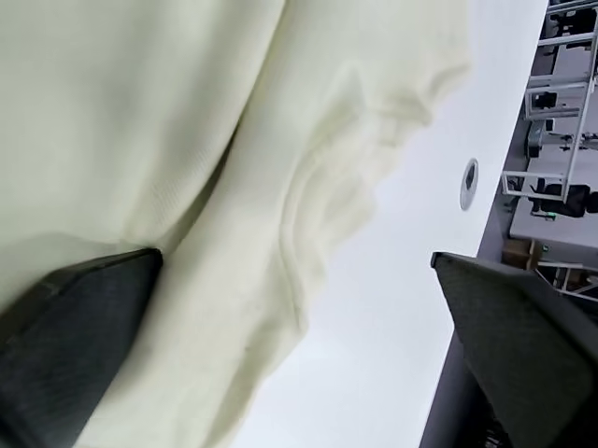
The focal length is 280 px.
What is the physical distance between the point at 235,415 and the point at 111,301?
3.43 inches

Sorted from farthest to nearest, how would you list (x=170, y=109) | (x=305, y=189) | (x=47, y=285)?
(x=305, y=189)
(x=170, y=109)
(x=47, y=285)

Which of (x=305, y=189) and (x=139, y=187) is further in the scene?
(x=305, y=189)

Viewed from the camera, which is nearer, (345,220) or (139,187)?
(139,187)

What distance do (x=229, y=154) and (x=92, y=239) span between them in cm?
4.7

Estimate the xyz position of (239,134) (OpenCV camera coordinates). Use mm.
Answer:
(-19, -35, 93)

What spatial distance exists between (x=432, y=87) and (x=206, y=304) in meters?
0.20

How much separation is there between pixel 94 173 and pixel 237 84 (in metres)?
0.05

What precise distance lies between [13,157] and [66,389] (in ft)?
0.18

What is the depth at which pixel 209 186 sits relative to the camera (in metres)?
0.09

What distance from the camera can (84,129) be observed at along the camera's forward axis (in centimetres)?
7.3

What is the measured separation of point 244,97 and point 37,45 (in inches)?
1.95

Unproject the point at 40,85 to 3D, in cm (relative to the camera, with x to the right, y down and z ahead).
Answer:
(-5.9, -3.5, 6.4)

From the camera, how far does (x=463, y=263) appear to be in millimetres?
82

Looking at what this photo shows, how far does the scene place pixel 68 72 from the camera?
6.6 cm

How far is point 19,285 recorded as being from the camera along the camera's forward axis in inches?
2.72

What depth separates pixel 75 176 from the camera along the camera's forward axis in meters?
0.08

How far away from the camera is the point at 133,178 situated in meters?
0.08

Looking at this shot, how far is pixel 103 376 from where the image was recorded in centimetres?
7.2

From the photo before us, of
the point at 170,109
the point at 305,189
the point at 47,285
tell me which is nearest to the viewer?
the point at 47,285

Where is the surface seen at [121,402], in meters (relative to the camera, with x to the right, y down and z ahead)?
(-0.052, 0.048, 0.084)

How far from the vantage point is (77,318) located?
0.203 ft

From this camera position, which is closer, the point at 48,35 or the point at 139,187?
the point at 48,35
